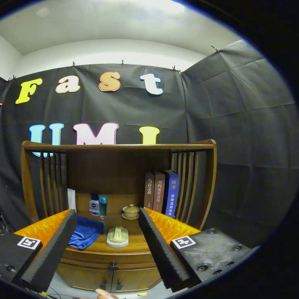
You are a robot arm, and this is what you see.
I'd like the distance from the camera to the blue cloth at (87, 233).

Depth: 33.5 centimeters.

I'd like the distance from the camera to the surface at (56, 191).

Depth: 44.1 centimeters.

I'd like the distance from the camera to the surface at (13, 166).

Depth: 72.1 centimeters.

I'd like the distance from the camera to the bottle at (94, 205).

Depth: 56.2 centimeters.

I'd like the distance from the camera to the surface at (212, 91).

Depth: 106.2 centimeters.

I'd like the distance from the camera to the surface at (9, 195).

Depth: 66.1 centimeters.

